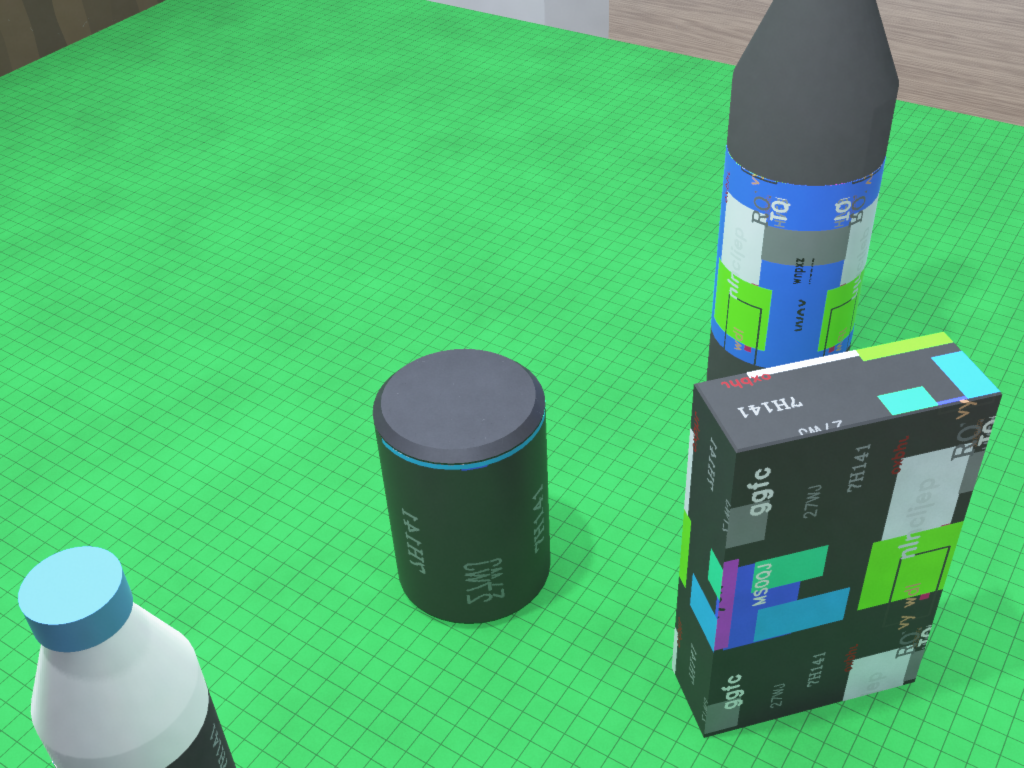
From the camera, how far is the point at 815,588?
0.430 metres

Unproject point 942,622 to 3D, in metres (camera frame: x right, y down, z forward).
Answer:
(0.196, 0.109, 0.517)

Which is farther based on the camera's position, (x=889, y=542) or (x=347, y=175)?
(x=347, y=175)

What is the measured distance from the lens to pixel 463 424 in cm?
46.9

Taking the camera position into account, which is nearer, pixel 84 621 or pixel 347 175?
pixel 84 621

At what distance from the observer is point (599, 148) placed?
0.875 m

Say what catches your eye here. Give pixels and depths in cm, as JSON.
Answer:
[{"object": "box", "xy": [822, 525], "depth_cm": 40.7}]

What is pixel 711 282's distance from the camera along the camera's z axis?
28.77 inches

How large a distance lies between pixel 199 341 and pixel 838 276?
15.13 inches

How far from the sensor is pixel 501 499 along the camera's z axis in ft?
1.563

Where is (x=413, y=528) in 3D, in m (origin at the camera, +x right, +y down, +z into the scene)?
(-0.043, 0.063, 0.492)

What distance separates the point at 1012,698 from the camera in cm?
48.5

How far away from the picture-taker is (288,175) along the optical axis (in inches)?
33.97

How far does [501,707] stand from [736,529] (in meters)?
0.155

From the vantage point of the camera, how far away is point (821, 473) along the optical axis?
38.9cm

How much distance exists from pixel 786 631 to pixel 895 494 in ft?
0.242

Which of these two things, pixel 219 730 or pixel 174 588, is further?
pixel 174 588

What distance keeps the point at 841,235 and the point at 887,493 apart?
0.594 ft
